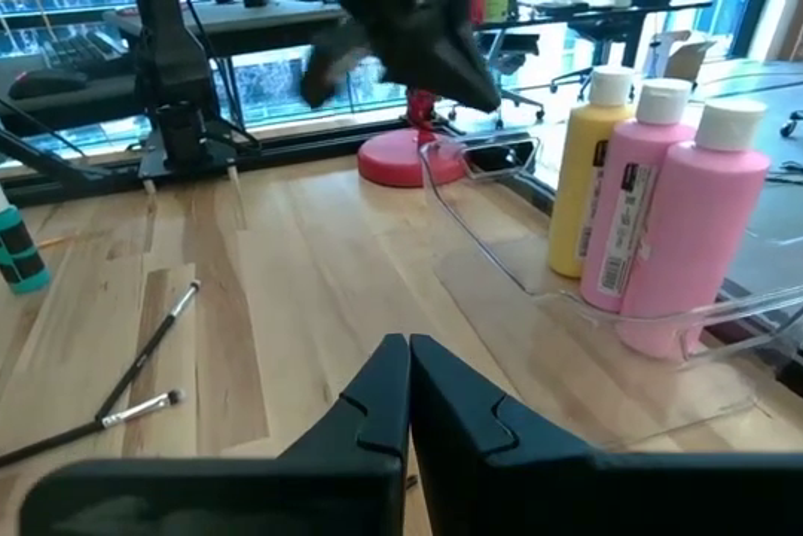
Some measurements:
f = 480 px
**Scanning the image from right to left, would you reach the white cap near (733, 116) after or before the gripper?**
before

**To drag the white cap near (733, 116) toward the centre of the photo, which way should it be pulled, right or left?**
left

